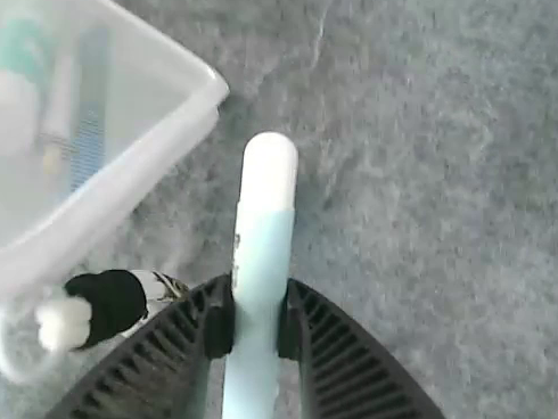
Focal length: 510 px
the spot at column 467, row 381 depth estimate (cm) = 26
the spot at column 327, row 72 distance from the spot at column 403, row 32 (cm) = 4
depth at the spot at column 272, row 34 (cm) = 27
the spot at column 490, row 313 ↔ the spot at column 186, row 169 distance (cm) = 17
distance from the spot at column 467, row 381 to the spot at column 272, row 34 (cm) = 20
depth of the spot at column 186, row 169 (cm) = 28
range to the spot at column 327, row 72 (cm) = 26
